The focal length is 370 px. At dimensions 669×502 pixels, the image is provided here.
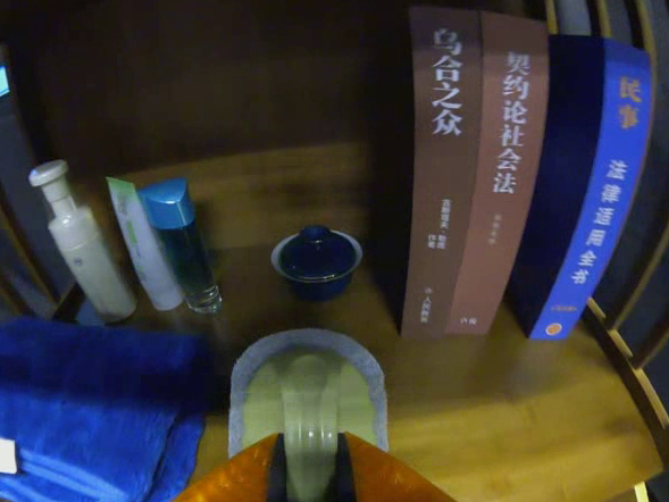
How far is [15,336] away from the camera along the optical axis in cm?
19.1

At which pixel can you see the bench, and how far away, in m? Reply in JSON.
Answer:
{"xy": [519, 421], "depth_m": 0.207}

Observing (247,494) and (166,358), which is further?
(166,358)

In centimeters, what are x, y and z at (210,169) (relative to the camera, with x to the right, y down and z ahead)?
(-12.5, -9.8, 36.0)

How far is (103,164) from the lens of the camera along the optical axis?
0.34 m

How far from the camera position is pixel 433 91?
173mm

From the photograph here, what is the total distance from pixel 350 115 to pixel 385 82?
0.05m

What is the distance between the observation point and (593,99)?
15.9 cm

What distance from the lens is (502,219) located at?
0.713 ft

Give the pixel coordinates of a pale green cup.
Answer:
(309, 410)

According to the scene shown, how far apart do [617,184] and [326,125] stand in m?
0.26

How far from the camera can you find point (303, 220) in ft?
1.33

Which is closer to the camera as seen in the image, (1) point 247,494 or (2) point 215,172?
(1) point 247,494

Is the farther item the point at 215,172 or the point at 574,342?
the point at 215,172

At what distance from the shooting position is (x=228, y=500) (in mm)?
76

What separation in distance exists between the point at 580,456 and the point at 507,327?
0.14 meters

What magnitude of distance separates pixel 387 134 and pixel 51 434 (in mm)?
391

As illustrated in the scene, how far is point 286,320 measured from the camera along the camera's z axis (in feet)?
1.02

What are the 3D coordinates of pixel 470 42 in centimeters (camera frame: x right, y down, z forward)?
(7.1, -12.5, 15.2)
